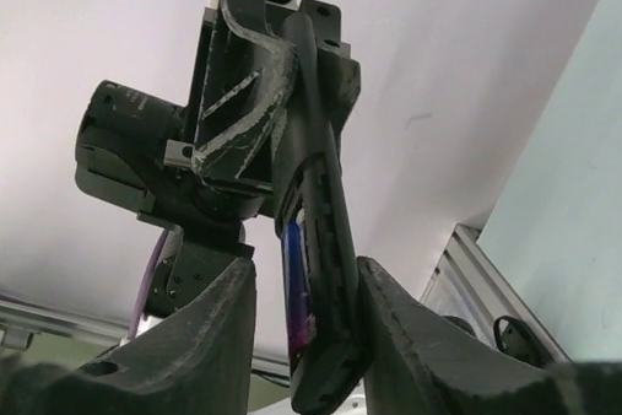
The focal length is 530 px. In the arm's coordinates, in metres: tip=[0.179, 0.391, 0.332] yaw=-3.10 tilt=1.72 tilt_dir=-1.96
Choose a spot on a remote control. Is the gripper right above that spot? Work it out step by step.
Remote control: pixel (333, 268)
Where the gripper would land: (305, 269)
Gap right in the picture ≈ 0.014 m
Gap up in the picture ≈ -0.022 m
Picture right, in the arm's axes = (cos(yaw), sin(yaw)) = (cos(-3.10), sin(-3.10)) = (-0.999, -0.042)
Picture up, in the arm's axes = (-sin(yaw), cos(yaw)) = (0.042, -0.999)
Move = gap right * picture right + gap up * picture up = 0.014 * (-0.999, -0.042) + (-0.022) * (0.042, -0.999) = (-0.015, 0.021) m
Goal = tip + move = (0.179, 0.391) + (-0.015, 0.021) = (0.164, 0.412) m
Distance to move = sqrt((-0.015)^2 + 0.021^2) = 0.026 m
Lined up (within 0.02 m)? 0.026 >= 0.02, so no
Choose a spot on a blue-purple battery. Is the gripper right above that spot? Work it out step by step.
Blue-purple battery: pixel (295, 281)
Where the gripper would land: (305, 269)
Gap right in the picture ≈ 0.002 m
Gap up in the picture ≈ -0.010 m
Picture right, in the arm's axes = (cos(yaw), sin(yaw)) = (cos(-3.10), sin(-3.10)) = (-0.999, -0.042)
Picture up, in the arm's axes = (-sin(yaw), cos(yaw)) = (0.042, -0.999)
Move = gap right * picture right + gap up * picture up = 0.002 * (-0.999, -0.042) + (-0.010) * (0.042, -0.999) = (-0.002, 0.010) m
Goal = tip + move = (0.179, 0.391) + (-0.002, 0.010) = (0.177, 0.401) m
Distance to move = sqrt((-0.002)^2 + 0.010^2) = 0.010 m
Lined up (within 0.02 m)? 0.010 < 0.02, so yes
